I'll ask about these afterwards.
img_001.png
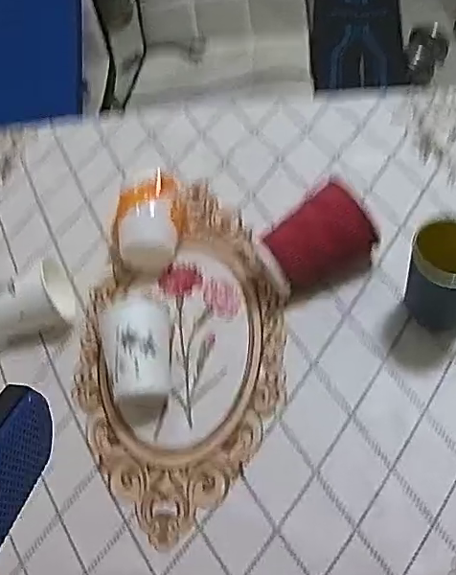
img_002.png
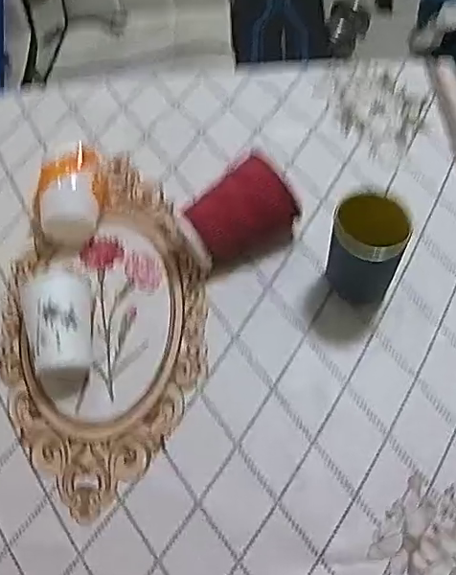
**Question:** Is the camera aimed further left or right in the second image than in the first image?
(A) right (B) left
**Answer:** A

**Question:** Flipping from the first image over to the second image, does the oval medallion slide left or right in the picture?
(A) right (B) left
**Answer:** B

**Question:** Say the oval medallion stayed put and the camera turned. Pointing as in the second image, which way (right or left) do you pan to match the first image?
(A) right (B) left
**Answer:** B

